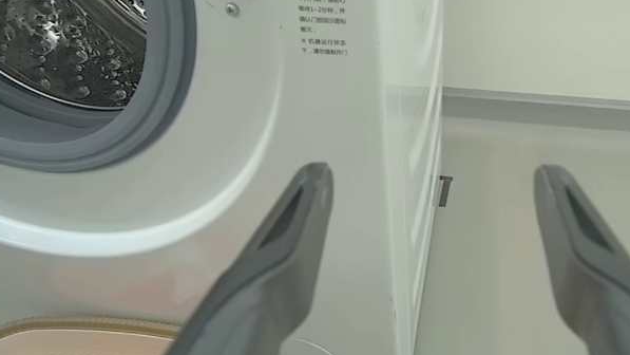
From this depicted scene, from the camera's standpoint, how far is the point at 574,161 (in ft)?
2.865

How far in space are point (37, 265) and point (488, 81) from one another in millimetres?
767

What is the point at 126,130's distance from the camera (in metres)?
0.415

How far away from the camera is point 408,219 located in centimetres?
47.1

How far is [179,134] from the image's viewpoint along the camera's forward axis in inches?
16.17

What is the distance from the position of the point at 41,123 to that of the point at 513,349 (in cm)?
55.1

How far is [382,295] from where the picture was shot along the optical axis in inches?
17.28

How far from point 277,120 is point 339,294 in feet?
0.569

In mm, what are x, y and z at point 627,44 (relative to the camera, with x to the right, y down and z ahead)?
(553, -233, 831)

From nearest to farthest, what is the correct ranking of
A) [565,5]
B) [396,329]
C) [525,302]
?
[396,329] < [525,302] < [565,5]

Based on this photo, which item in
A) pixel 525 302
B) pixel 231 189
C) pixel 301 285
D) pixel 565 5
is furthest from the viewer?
pixel 565 5

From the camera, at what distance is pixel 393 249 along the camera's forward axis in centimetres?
41.3

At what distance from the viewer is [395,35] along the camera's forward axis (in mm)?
327

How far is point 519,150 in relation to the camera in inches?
36.26

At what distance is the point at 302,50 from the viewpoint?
1.029 feet

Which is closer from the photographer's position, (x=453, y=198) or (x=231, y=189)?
(x=231, y=189)

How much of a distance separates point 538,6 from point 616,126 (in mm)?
310

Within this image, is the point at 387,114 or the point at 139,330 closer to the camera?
the point at 387,114

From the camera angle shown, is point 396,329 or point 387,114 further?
point 396,329

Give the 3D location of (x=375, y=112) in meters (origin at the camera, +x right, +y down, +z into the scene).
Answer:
(0.038, -0.041, 0.329)

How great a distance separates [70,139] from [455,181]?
604mm

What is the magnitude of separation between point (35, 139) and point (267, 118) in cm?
22.6

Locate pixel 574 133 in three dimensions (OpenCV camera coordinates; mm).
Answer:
(505, -82, 947)
